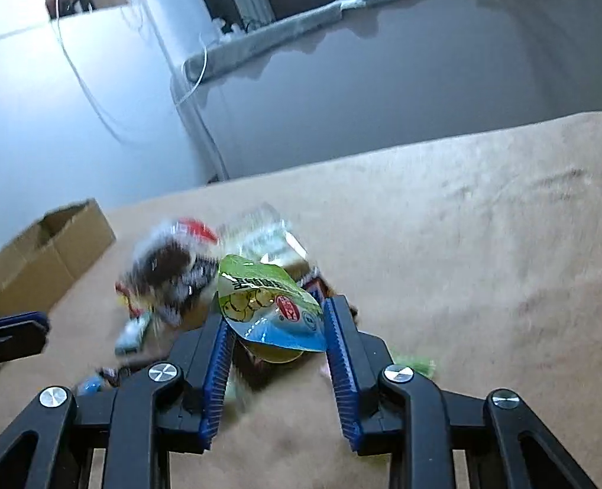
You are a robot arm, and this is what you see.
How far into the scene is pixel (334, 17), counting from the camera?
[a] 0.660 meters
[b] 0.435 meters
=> a
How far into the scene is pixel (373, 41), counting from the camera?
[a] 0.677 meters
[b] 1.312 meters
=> a
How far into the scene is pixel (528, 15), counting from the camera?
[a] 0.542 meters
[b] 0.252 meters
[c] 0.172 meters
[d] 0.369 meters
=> a
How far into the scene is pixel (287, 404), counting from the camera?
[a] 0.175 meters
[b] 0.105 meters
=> a
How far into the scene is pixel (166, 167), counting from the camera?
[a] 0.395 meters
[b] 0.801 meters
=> b
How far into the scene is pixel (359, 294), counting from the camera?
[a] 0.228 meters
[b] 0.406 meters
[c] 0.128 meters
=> a
